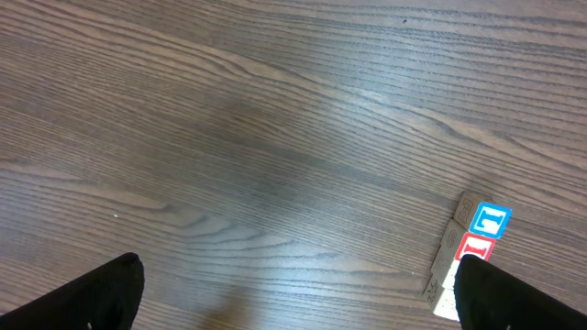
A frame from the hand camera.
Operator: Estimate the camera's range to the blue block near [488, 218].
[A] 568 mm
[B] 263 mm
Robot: B
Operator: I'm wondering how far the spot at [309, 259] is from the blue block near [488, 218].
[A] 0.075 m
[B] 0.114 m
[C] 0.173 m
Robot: C
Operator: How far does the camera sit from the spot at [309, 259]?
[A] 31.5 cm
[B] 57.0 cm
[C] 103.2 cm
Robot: A
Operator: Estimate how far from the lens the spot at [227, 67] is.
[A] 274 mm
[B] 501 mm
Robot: A
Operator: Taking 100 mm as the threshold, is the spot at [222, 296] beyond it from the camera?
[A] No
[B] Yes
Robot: B
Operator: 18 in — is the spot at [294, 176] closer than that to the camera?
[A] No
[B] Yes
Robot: B
